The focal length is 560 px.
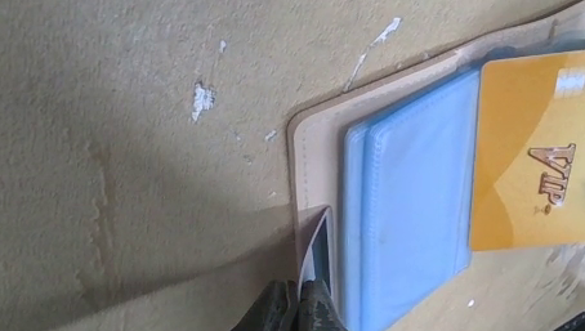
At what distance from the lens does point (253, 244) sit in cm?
15.4

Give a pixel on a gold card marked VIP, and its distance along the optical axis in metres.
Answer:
(546, 155), 0.181 metres

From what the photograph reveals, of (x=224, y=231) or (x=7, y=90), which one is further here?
(x=224, y=231)

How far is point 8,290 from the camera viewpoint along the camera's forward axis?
11.7 cm

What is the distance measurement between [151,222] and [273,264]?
0.153 ft

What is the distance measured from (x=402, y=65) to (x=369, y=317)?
8.6cm

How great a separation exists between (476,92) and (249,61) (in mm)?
79

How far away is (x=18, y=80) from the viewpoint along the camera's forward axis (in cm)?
9.8

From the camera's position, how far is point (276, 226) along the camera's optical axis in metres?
0.157

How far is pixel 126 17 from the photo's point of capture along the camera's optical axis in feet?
0.340

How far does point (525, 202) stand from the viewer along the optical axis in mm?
193

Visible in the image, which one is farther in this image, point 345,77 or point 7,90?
point 345,77

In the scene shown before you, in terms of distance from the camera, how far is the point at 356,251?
0.556 ft

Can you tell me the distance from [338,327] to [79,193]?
59mm

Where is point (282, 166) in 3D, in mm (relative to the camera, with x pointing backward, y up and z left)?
(-147, -1, 2)

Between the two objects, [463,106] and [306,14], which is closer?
[306,14]

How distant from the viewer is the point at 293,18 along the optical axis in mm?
125

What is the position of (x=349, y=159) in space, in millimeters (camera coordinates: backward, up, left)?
(-152, 2, -16)
